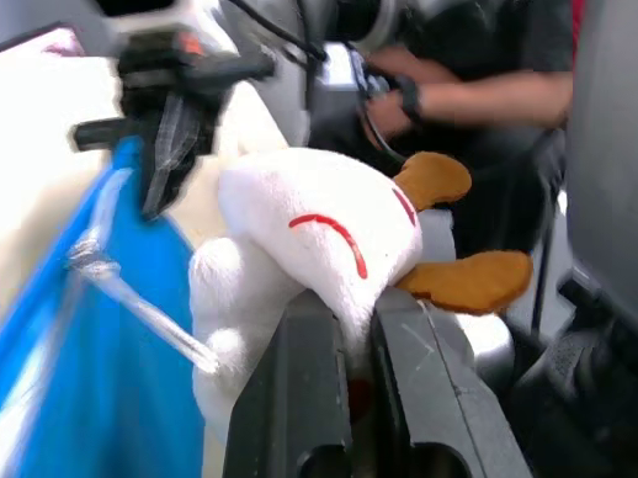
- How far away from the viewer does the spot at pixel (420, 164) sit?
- The spot at pixel (420, 164) sits about 12.6 centimeters away.
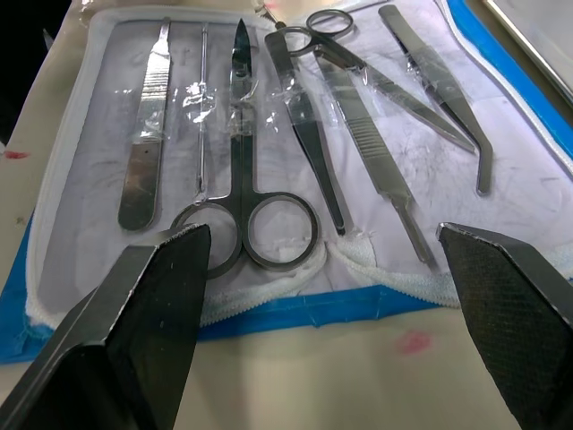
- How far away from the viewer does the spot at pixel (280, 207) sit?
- The spot at pixel (280, 207) sits about 11.7 centimeters away.
